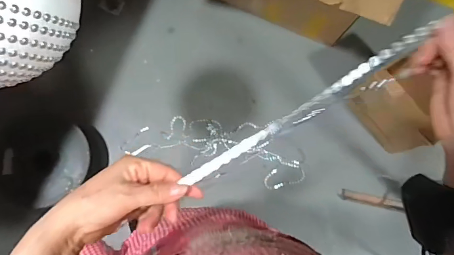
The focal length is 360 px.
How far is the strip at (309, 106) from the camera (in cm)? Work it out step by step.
Endpoints: (184, 185), (439, 22)
Physical size: about 27.2 cm
Apparent size = sqrt((439 - 184)^2 + (185 - 22)^2) = 303 px
Distance = focal length * physical size / apparent size = 360 * 27.2 / 303 = 32.3 cm
